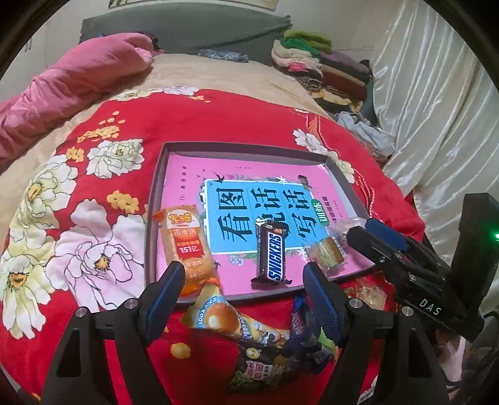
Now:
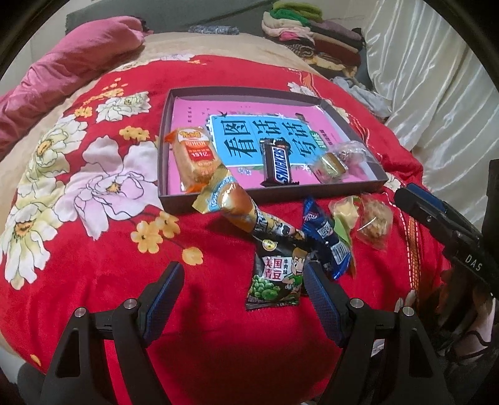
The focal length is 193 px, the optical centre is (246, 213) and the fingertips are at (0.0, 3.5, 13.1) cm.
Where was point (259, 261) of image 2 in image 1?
[243, 360]
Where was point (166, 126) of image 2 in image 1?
[157, 194]
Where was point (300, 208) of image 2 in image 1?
[290, 305]
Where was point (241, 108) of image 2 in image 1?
[240, 170]
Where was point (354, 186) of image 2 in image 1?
[350, 276]
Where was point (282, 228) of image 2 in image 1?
[267, 337]
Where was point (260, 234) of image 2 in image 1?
[245, 343]
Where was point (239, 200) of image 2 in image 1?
[225, 321]
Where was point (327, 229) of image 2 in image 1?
[311, 341]
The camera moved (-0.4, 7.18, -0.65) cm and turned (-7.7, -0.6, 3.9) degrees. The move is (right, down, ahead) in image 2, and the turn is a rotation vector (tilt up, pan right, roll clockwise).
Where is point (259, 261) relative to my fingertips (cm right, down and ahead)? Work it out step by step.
Same point in image 1: (243, 360)
Lens distortion: too large to triangulate
Depth by eye ~ 15.4 cm
Right of the camera = (x - centre x) * depth / focal length = (259 - 246) * 15.4 / 193 = 1.0 cm
Down from the camera = (y - centre y) * depth / focal length = (261 - 213) * 15.4 / 193 = 3.8 cm
Offset = (right, down, depth) - fingertips = (1.0, 3.8, 15.4) - (0.0, 3.5, 13.1) = (1.0, 0.3, 2.3) cm
Between the fingers? no
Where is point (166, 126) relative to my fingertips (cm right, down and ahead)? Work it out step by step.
Same point in image 1: (157, 194)
Lens distortion: too large to triangulate
Depth by eye ~ 21.8 cm
Right of the camera ~ -10.4 cm
Down from the camera ~ -11.4 cm
Offset = (right, down, depth) - fingertips = (-10.4, -11.4, 21.8) - (0.0, 3.5, 13.1) = (-10.4, -14.9, 8.7) cm
Between the fingers? no
